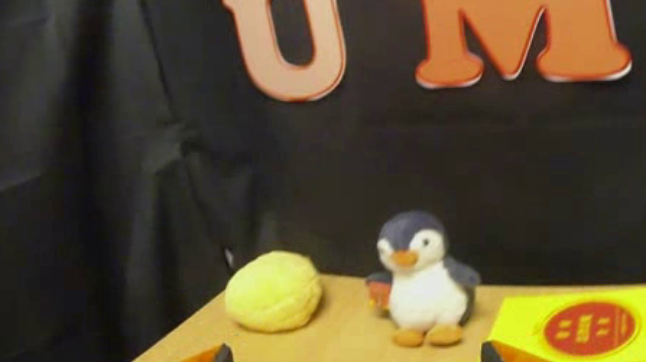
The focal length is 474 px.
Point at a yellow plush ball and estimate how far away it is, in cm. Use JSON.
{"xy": [272, 291], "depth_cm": 73.1}
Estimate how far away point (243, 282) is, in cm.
75.1
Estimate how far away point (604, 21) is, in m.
0.655
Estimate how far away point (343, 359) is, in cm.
66.1
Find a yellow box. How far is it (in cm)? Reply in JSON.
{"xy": [590, 329], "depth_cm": 54.3}
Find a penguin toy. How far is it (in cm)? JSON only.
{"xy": [423, 280], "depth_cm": 67.4}
